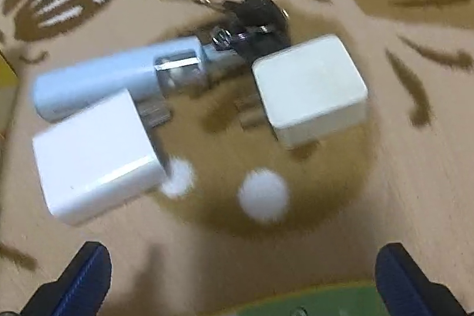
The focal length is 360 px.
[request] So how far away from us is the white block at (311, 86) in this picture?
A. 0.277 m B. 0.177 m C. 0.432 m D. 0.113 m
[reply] B
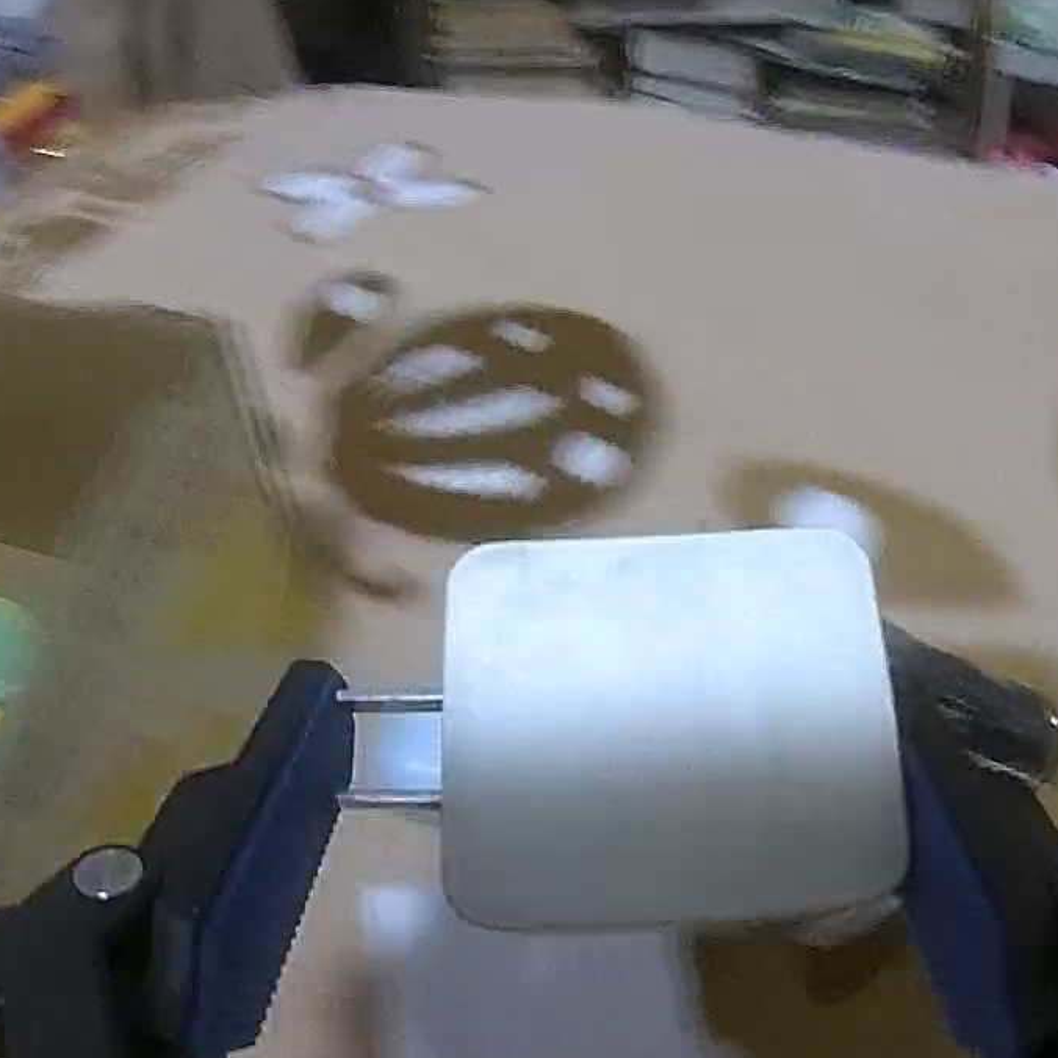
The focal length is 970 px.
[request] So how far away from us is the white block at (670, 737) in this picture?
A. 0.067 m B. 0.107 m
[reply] B
